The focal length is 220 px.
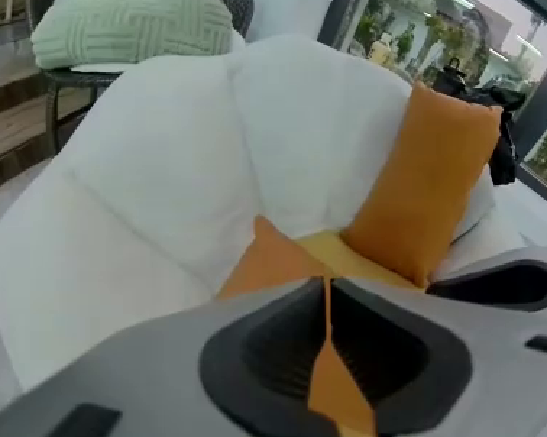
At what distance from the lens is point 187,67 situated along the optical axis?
0.901 ft

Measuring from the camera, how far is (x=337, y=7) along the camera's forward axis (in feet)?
1.88

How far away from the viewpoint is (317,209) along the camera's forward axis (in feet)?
1.39

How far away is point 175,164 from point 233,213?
104 mm

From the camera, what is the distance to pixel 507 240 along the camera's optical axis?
31.2 cm

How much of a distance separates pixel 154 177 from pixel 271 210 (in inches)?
7.70

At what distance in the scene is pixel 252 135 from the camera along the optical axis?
335 mm

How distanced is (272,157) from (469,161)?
1.096 feet

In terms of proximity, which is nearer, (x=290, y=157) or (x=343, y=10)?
(x=290, y=157)

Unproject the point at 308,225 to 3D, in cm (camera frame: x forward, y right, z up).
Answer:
(42.6, 6.8, -1.4)

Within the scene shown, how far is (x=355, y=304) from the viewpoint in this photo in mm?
88

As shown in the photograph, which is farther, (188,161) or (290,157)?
(290,157)

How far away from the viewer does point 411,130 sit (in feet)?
0.97

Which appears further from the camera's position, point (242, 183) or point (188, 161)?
point (242, 183)

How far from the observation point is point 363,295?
0.285 ft

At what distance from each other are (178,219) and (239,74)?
0.764 ft

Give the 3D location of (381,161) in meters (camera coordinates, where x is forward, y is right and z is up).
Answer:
(0.381, 0.209, 0.109)

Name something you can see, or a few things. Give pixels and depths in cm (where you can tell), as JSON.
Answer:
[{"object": "green blanket", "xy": [136, 12]}, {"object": "backrest", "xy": [304, 128], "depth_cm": 34.9}]
